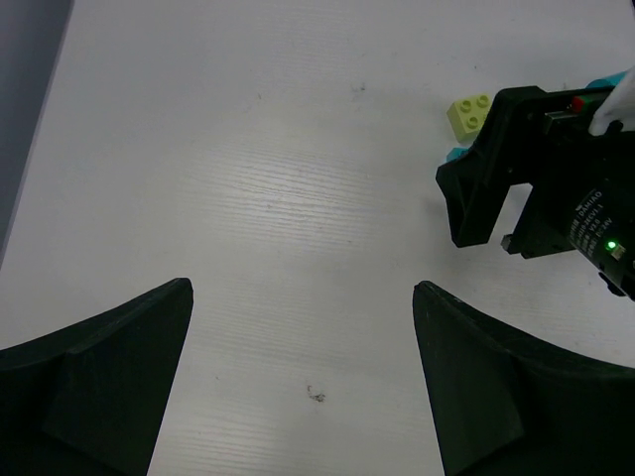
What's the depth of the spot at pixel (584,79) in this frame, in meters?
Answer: The spot at pixel (584,79) sits about 0.36 meters away.
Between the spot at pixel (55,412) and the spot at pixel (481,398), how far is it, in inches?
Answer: It's about 3 inches.
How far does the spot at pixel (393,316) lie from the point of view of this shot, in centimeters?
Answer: About 32 centimeters from the camera.
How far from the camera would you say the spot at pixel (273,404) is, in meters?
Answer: Approximately 0.31 meters.
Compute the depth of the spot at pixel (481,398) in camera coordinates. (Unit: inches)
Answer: About 3 inches from the camera.
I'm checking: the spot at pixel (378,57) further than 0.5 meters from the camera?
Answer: no
